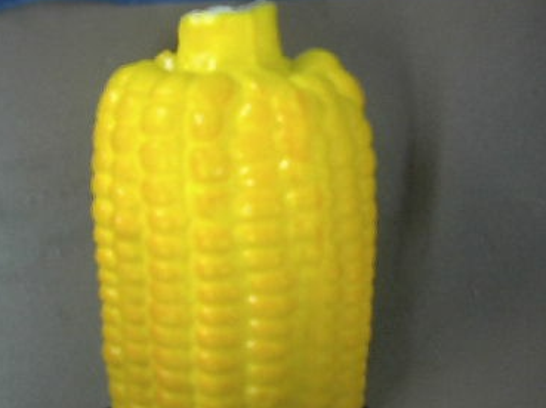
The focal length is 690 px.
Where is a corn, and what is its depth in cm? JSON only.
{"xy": [234, 212], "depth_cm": 11.2}
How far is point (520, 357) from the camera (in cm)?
17.2
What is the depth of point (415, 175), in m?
0.157
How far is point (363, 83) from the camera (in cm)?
15.0
